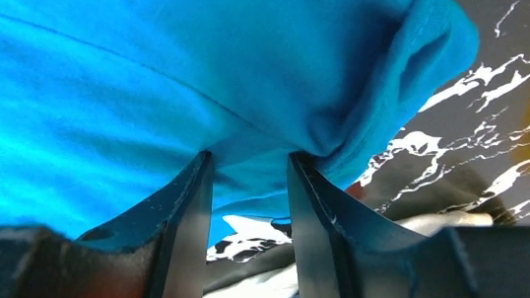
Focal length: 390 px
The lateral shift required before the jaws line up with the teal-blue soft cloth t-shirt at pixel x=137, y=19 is 3 cm left.
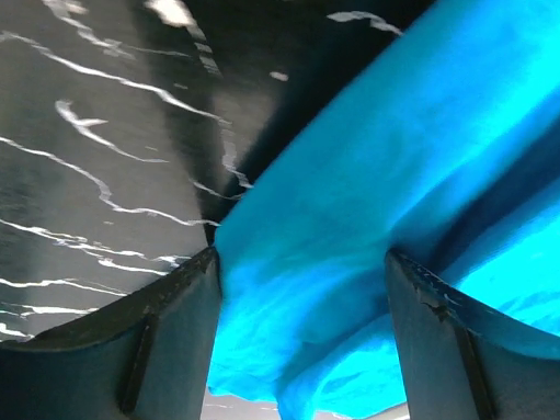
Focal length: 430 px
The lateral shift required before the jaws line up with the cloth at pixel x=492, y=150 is 5 cm right.
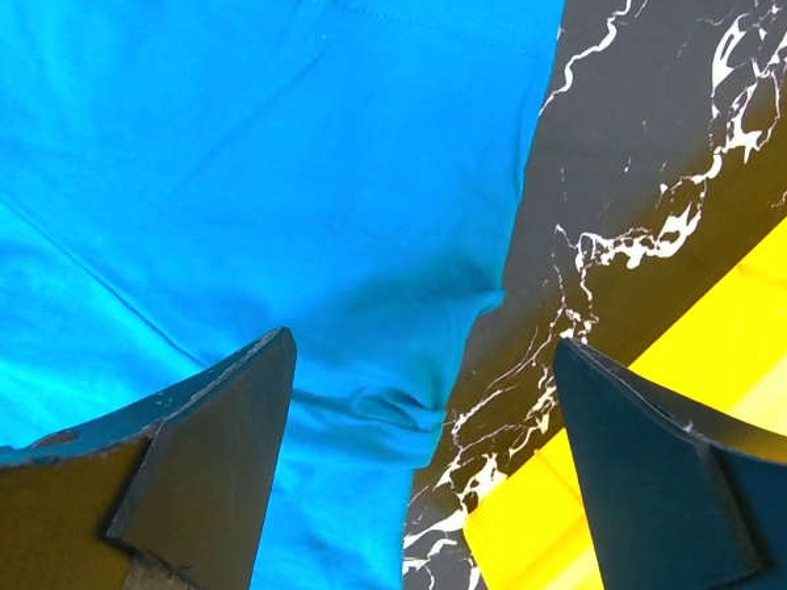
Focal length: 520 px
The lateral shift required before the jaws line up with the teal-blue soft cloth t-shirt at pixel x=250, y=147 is 5 cm left.
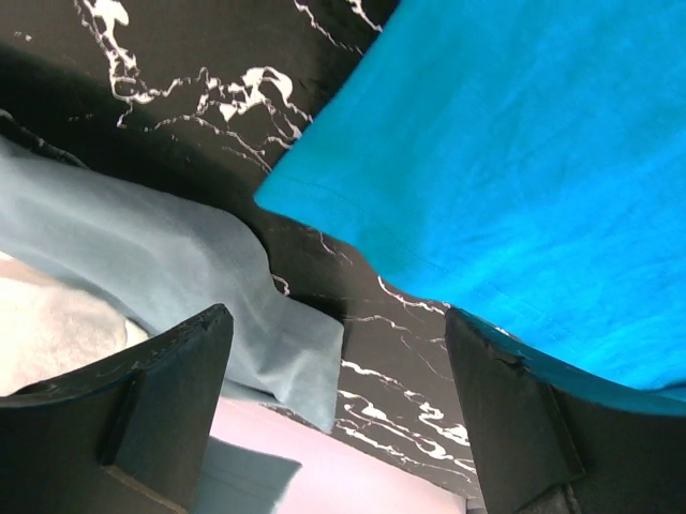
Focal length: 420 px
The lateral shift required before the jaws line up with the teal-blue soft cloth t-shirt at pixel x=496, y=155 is 5 cm right.
